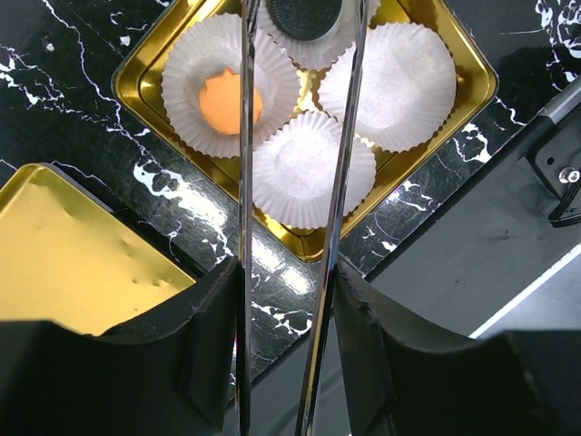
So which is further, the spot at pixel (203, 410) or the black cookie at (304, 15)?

black cookie at (304, 15)

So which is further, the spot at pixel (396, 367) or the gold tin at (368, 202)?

gold tin at (368, 202)

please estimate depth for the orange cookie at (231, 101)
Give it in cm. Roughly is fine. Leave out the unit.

23

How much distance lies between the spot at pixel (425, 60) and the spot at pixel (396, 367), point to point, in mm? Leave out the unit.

227

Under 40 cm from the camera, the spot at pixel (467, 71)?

yes

